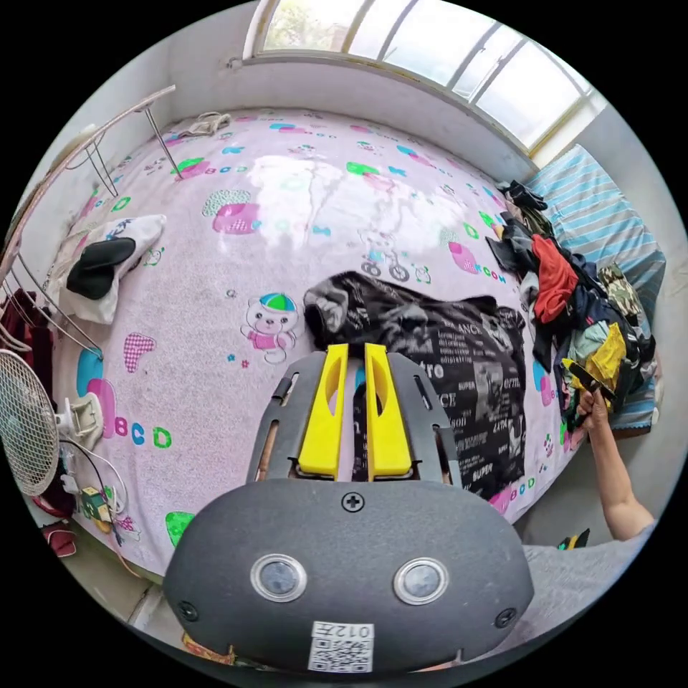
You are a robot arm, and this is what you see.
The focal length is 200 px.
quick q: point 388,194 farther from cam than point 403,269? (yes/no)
yes
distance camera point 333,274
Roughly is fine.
37 cm
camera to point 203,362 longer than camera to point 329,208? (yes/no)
no
